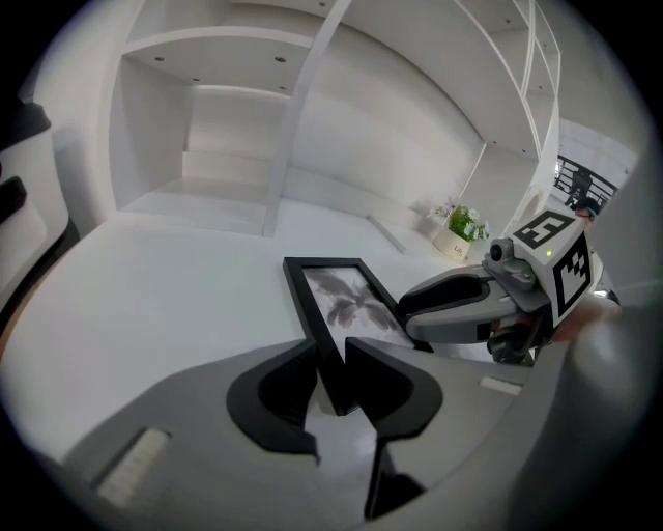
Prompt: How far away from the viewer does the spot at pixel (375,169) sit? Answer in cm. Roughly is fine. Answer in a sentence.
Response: The spot at pixel (375,169) sits about 43 centimetres away.

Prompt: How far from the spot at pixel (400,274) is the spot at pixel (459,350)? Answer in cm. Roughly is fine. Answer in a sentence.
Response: That's roughly 16 centimetres.

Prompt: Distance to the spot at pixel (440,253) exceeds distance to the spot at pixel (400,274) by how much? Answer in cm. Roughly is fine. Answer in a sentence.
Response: It's 20 centimetres farther away.

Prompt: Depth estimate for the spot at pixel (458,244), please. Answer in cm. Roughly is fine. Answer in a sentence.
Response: The depth is 45 centimetres.

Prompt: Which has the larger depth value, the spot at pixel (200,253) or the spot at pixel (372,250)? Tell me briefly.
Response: the spot at pixel (372,250)

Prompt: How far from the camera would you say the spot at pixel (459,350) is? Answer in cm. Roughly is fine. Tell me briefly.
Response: 16 centimetres.

